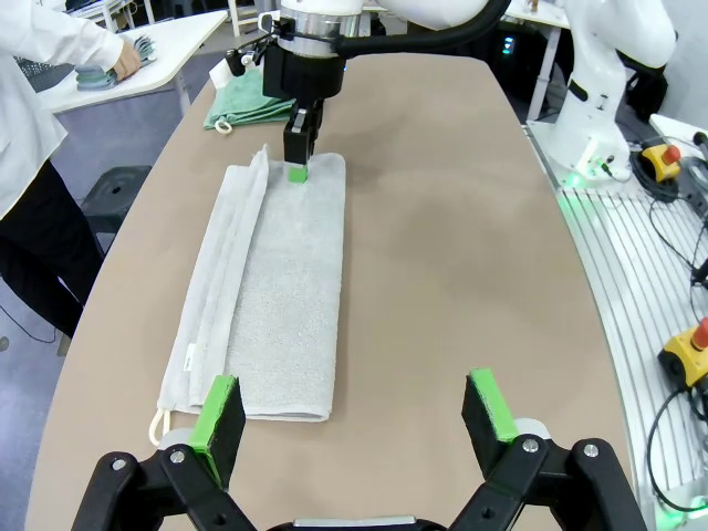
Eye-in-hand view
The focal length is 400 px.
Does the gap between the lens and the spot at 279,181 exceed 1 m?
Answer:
No.
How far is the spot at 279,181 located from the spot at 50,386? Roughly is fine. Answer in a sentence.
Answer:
In the real scene, the spot at 279,181 and the spot at 50,386 are separated by 1.43 m, point to point.
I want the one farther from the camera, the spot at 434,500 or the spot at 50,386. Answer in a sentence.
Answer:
Of the spot at 434,500 and the spot at 50,386, the camera is farther from the spot at 50,386.
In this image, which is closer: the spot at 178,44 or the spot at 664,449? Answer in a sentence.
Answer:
Comparing the spot at 178,44 with the spot at 664,449, the nearer to the camera is the spot at 664,449.
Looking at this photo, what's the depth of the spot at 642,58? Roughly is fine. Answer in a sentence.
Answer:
Looking through the camera, the spot at 642,58 is about 0.48 m away.
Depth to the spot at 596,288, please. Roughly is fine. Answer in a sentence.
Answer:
The distance between the camera and the spot at 596,288 comes out to 0.58 m.
